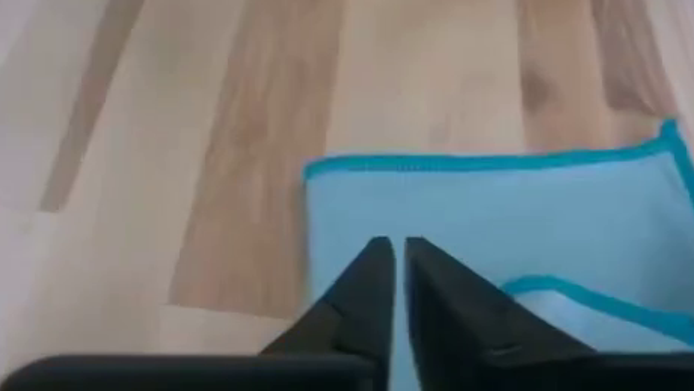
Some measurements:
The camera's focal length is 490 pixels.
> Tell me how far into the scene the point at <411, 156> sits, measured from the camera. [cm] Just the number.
20.7
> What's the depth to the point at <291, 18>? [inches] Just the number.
8.9
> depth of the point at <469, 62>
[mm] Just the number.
230
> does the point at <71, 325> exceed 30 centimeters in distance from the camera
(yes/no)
no
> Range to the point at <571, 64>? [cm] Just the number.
24.0
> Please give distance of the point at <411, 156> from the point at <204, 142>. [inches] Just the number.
3.3
